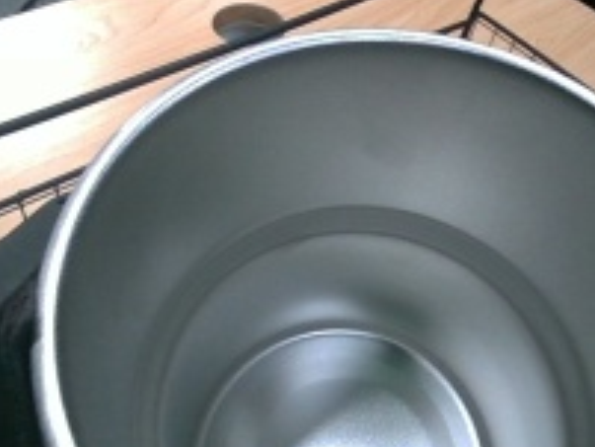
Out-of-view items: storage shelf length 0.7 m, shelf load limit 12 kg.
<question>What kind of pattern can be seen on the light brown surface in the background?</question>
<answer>It has a wood-grain pattern.</answer>
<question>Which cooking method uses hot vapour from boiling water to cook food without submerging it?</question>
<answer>Steaming</answer>
<question>I want to know how far the surface at (x=63, y=60) is from the camera.</question>
<answer>41 centimeters</answer>
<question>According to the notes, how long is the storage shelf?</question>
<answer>0.7 m</answer>
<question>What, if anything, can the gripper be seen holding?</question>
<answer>No gripper fingers can be clearly made out, so it can't be seen holding anything.</answer>
<question>Check: the surface at (x=460, y=276) nearer than 4.2 centimeters to camera?</question>
<answer>nope</answer>
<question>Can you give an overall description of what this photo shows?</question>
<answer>The view looks down into a round, grey metal container with a shiny rim, which fills most of the frame. Behind it are a light wooden surface and some thin black wire or bars. A dark object is partly visible along the left edge.</answer>
